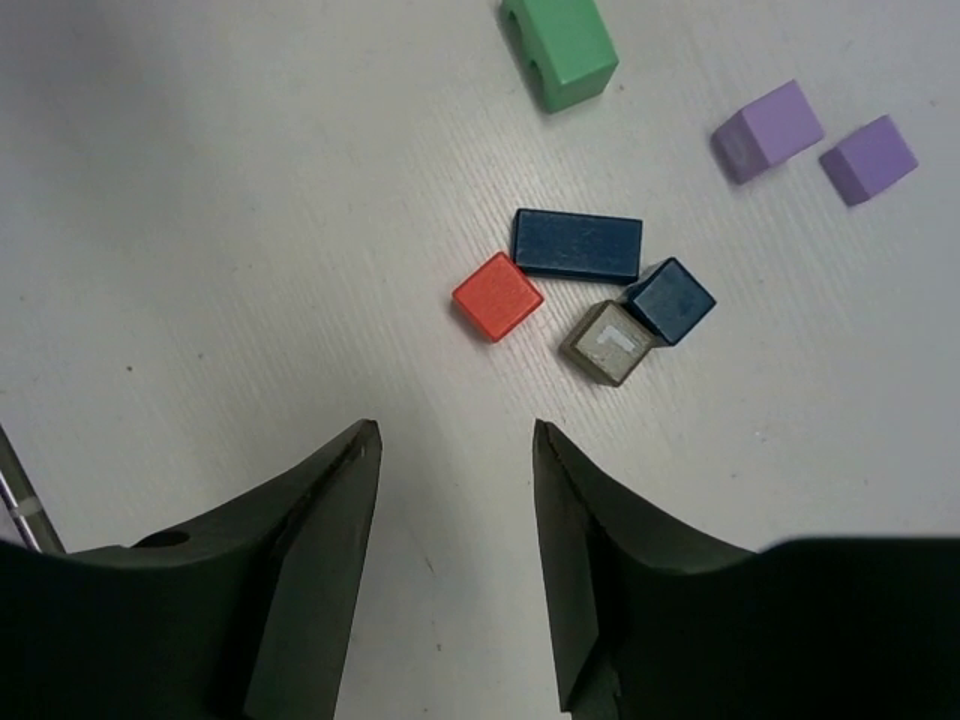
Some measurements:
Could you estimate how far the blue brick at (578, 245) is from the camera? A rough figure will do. Approximately 27 centimeters.
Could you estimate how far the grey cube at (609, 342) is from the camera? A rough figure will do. Approximately 26 centimeters.
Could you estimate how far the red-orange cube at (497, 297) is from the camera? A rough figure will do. Approximately 26 centimeters.
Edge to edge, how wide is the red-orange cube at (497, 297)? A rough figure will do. That'd be about 3 centimeters.
